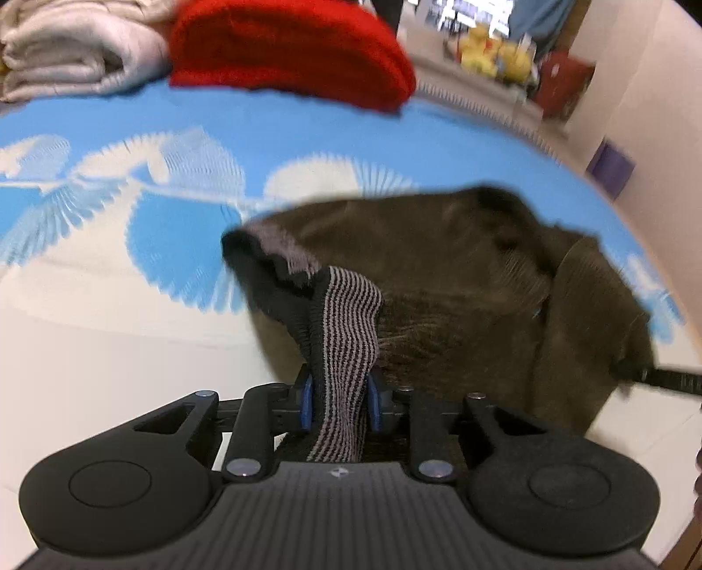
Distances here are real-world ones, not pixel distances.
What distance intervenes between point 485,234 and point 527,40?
1684mm

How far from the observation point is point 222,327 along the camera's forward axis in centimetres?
25.0

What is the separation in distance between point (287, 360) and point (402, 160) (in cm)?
44.4

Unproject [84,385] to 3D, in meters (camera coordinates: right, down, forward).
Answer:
(-0.200, 0.075, 0.175)

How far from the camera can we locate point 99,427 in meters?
0.162

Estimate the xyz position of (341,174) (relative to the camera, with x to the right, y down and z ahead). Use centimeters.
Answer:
(-1.4, -16.3, 46.2)

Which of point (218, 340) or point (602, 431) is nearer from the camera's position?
point (218, 340)

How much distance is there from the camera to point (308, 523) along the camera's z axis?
0.145 ft

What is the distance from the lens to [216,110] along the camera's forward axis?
0.513 meters

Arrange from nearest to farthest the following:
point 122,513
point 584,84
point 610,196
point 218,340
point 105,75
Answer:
point 122,513, point 218,340, point 105,75, point 584,84, point 610,196

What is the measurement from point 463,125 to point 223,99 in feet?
2.309

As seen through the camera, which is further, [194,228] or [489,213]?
[489,213]

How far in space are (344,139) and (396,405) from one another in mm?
548

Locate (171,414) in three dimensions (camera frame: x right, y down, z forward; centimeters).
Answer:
(-5.1, 3.7, 7.7)

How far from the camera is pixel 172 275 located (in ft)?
0.872

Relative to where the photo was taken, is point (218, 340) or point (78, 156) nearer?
point (218, 340)

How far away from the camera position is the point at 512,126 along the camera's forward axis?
46.56 inches

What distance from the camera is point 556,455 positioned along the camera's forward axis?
5.6 centimetres

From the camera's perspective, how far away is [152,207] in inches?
12.18

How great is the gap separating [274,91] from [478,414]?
767mm

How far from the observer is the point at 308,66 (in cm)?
59.4

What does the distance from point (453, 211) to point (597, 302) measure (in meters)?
0.240

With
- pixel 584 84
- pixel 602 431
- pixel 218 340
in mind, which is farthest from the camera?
pixel 584 84
